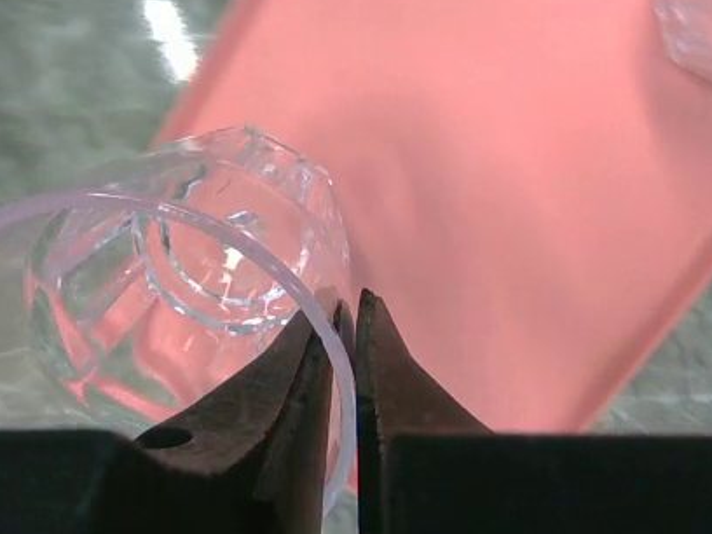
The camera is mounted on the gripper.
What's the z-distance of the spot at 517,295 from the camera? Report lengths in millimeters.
298
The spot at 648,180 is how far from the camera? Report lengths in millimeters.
278
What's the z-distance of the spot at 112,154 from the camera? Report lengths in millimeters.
291
